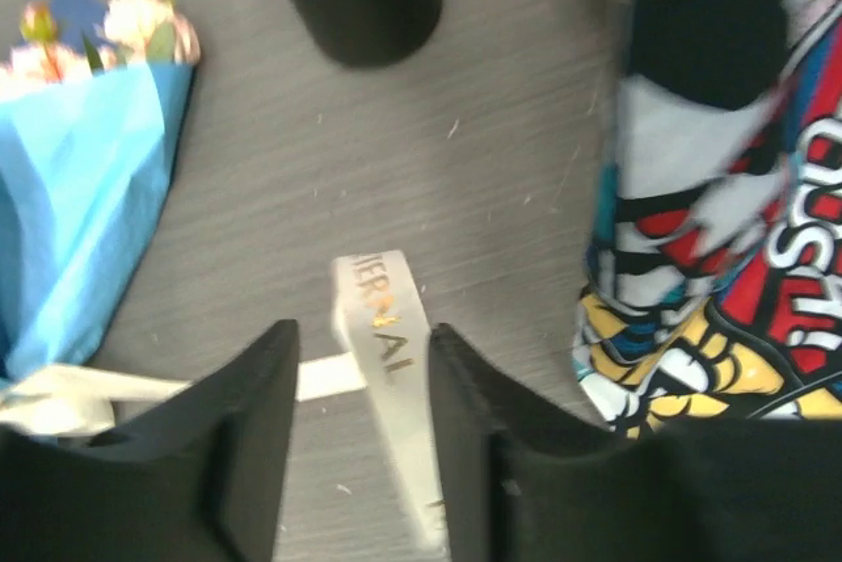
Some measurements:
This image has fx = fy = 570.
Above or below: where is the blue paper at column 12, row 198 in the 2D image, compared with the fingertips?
above
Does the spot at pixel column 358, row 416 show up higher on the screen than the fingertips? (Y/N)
N
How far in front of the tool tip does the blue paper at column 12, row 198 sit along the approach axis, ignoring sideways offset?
about 21.9 cm
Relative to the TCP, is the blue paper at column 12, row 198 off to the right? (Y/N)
N
